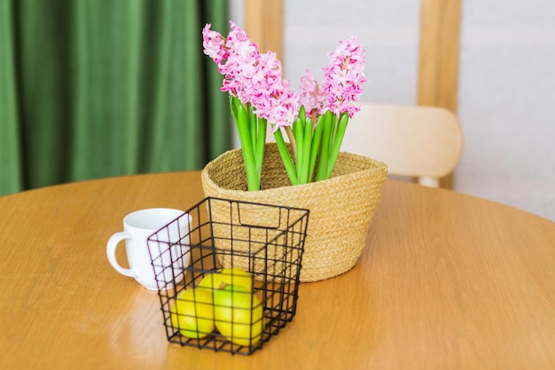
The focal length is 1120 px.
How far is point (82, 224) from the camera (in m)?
1.731
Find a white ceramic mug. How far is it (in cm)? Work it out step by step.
Location: (157, 248)
Opposite edges: (135, 279), (174, 209)
Size in the image = √((174 − 135)² + (279 − 209)²) = 80 px
True size ≈ 10.5 cm
Distance from the camera = focal length × true size ÷ size in the image = 1120 × 10.5 ÷ 80 = 147.0 cm
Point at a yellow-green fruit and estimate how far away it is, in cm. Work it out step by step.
Location: (238, 315)
Opposite edges: (223, 287), (254, 344)
Size in the image = √((254 − 223)² + (344 − 287)²) = 65 px
True size ≈ 7.7 cm
Distance from the camera = focal length × true size ÷ size in the image = 1120 × 7.7 ÷ 65 = 132.7 cm
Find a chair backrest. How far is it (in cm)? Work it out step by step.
Location: (407, 139)
Opposite edges: (347, 126), (461, 152)
Size in the image = √((461 − 347)² + (152 − 126)²) = 117 px
True size ≈ 22.8 cm
Distance from the camera = focal length × true size ÷ size in the image = 1120 × 22.8 ÷ 117 = 218.3 cm
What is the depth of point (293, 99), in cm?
146.6
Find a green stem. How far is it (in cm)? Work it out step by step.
Location: (246, 146)
Opposite edges: (238, 99), (254, 190)
Size in the image = √((254 − 238)² + (190 − 99)²) = 92 px
True size ≈ 12.8 cm
Distance from the camera = focal length × true size ÷ size in the image = 1120 × 12.8 ÷ 92 = 155.8 cm
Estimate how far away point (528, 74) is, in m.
2.824
